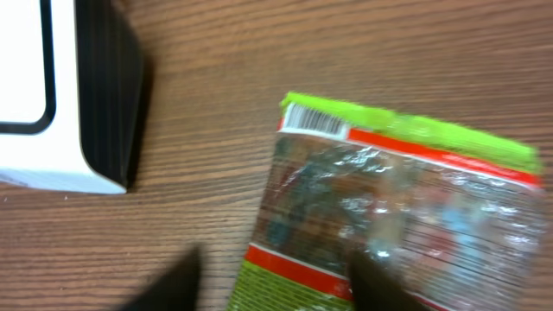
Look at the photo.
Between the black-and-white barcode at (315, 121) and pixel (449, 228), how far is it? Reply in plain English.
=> Just about 4.0 in.
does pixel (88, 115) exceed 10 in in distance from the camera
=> no
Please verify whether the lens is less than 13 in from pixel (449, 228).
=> yes
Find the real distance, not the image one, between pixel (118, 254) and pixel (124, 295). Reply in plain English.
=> I get 1.0 in.
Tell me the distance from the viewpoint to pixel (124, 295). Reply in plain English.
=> Its depth is about 6.9 in.
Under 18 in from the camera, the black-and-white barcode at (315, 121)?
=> yes
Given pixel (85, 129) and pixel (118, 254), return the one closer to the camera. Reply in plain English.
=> Pixel (85, 129), it seems.
